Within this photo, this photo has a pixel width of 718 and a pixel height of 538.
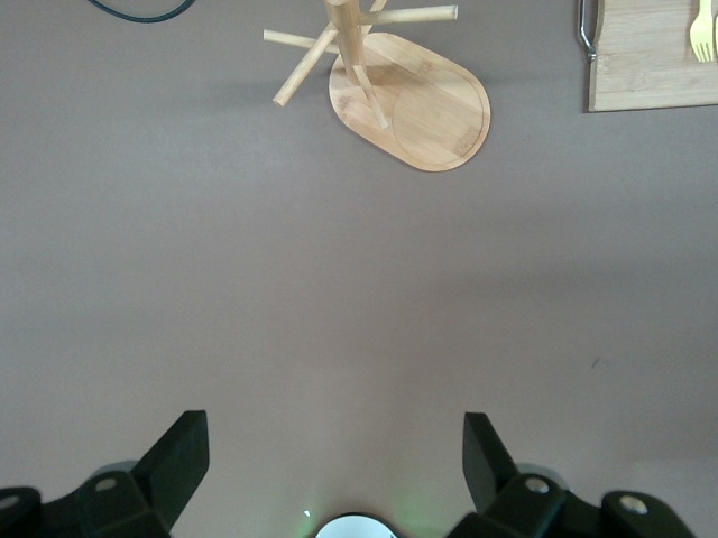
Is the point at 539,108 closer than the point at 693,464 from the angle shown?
Yes

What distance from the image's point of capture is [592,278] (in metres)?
0.62

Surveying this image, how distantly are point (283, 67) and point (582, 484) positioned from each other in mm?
776

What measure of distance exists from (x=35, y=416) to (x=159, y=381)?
0.22m

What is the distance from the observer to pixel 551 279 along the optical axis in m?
0.62

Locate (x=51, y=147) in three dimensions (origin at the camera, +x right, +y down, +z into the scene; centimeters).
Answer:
(-43.3, -17.6, 59.9)

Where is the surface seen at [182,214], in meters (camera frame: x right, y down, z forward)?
(-0.256, -0.084, 0.616)

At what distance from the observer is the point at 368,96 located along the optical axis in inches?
17.89

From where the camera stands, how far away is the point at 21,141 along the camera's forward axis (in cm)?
59.9

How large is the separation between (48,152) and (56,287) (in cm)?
19.5

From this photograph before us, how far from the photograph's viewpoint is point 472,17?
0.55 m

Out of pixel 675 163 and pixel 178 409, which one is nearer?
pixel 675 163

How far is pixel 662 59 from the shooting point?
539 millimetres

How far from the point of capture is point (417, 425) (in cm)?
68.1

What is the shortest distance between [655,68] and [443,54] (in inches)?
10.45

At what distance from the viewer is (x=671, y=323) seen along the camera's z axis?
0.63 meters

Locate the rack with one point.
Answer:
(421, 101)

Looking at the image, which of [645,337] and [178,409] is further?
[178,409]
